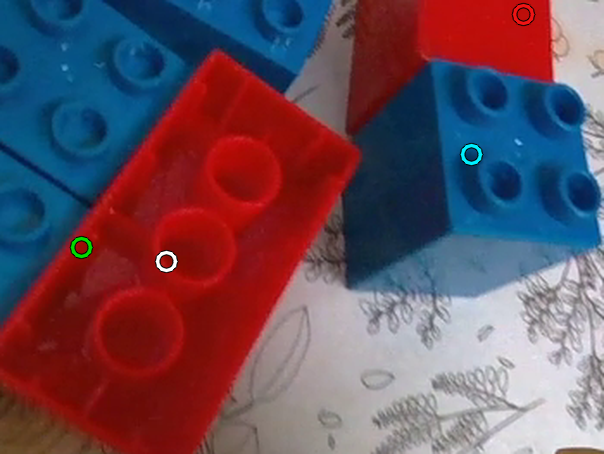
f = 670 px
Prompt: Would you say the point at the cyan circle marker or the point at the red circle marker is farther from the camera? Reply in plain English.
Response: Of the point at the cyan circle marker and the point at the red circle marker, the camera is farther from the point at the red circle marker.

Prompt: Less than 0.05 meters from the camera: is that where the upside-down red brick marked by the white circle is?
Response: No.

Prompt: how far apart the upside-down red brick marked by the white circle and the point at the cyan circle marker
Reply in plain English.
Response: The distance separating the upside-down red brick marked by the white circle and the point at the cyan circle marker is roughly 0.053 meters.

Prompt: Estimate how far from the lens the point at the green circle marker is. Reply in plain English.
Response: From the lens, the point at the green circle marker is about 0.098 meters away.

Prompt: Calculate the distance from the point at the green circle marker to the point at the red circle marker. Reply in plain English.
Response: The actual distance between the point at the green circle marker and the point at the red circle marker is close to 0.098 meters.

